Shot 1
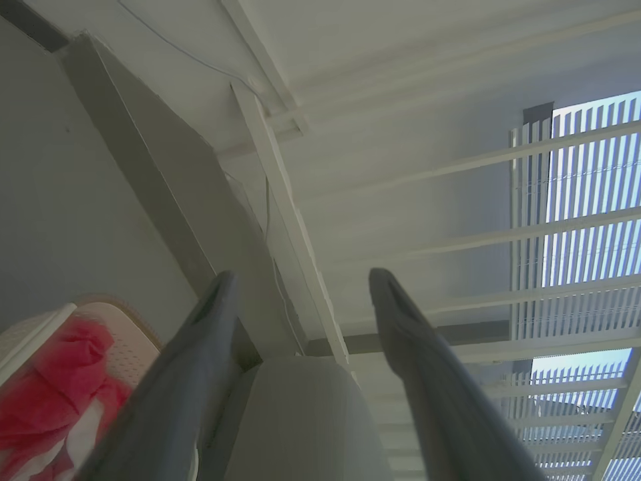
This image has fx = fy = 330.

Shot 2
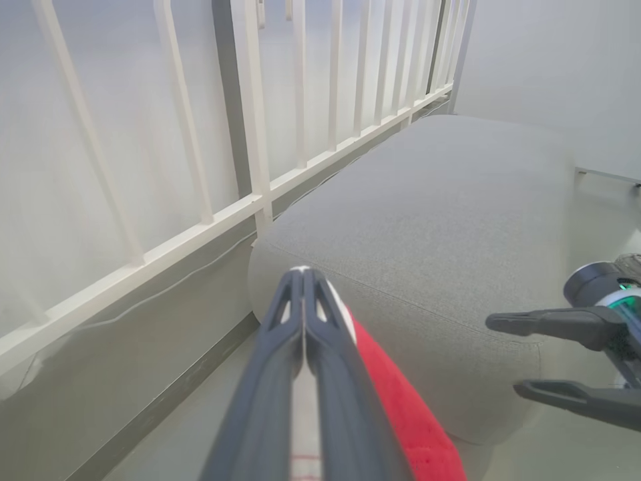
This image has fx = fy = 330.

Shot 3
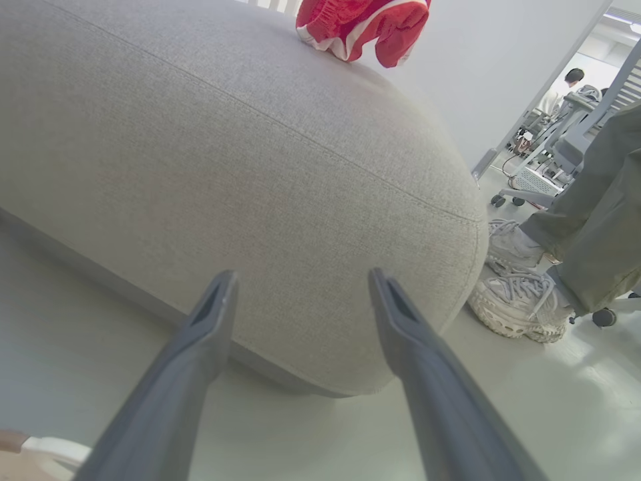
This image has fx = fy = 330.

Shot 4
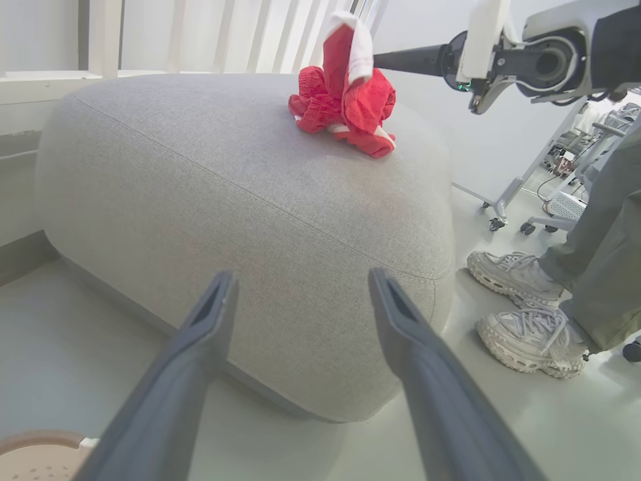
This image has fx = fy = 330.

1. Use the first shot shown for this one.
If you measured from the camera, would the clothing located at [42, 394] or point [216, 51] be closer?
The clothing located at [42, 394]
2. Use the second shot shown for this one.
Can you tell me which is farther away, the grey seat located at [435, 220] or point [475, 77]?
Point [475, 77]
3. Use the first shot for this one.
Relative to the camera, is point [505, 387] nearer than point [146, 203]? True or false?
False
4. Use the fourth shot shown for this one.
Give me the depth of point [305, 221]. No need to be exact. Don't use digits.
Three hundred fifty-six millimetres
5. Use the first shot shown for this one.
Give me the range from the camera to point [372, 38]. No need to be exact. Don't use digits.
Six hundred thirty-nine millimetres
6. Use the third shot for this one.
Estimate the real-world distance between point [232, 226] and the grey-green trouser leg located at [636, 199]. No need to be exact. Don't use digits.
Seven hundred sixty-three millimetres
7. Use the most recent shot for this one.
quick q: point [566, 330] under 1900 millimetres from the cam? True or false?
True
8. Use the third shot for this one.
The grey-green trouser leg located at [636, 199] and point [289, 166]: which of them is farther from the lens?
The grey-green trouser leg located at [636, 199]
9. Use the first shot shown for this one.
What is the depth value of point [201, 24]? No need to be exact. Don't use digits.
Five hundred fifty-seven millimetres
